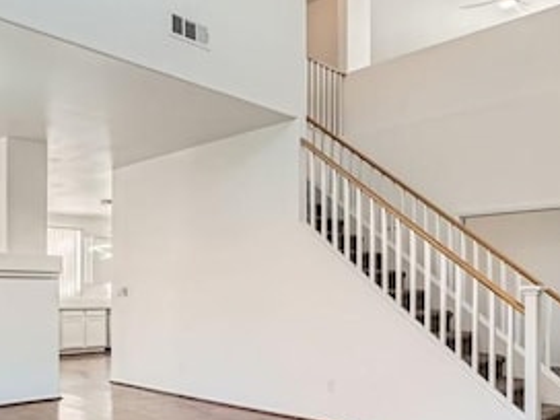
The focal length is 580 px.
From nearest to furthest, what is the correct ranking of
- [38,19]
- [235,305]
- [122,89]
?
[38,19] → [122,89] → [235,305]

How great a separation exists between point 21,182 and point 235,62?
10.3 ft

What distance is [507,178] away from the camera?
6.54 meters

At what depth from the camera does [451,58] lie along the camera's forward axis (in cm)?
724

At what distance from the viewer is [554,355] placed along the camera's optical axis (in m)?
5.81

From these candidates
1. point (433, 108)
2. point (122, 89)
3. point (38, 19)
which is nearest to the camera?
point (38, 19)

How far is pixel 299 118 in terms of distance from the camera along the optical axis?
6.06 m

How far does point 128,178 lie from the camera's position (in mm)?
7834

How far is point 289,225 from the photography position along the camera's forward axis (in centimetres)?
579

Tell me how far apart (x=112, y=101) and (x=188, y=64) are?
0.92 metres

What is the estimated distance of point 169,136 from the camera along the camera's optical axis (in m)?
6.57

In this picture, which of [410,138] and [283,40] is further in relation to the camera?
[410,138]

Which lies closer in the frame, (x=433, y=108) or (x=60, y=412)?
(x=60, y=412)

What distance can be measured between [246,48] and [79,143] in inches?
101

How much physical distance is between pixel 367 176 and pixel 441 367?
321 centimetres

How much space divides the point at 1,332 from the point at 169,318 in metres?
1.90

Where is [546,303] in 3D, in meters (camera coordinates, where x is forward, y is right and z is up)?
(5.56, 2.56, -0.93)

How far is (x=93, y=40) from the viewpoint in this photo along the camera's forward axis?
14.4ft

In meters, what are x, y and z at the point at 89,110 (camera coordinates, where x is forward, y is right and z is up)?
(5.72, -1.86, 0.93)

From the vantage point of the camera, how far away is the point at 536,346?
4.07 metres

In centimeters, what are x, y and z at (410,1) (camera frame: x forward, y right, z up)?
(1020, 214, 337)

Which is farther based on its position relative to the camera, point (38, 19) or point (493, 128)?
point (493, 128)

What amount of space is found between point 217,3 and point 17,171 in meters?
3.17
